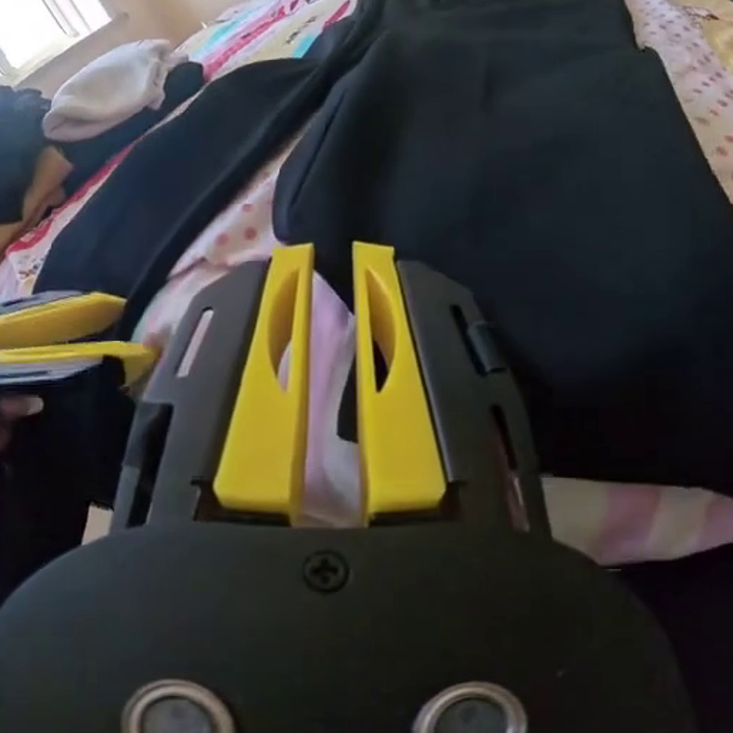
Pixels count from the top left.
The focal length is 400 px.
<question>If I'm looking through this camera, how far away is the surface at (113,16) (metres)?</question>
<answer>It's about 1.157 metres away.</answer>
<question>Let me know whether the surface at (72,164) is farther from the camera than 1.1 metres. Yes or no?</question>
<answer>No.</answer>
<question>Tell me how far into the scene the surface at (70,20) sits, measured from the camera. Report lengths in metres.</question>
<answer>That's 1.098 metres.</answer>
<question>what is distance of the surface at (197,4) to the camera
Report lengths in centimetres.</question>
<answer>Depth: 131.7 centimetres.</answer>
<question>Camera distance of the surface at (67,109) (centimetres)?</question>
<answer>It's roughly 47.8 centimetres from the lens.</answer>
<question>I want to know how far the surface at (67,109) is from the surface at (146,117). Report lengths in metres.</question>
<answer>0.154 metres or so.</answer>
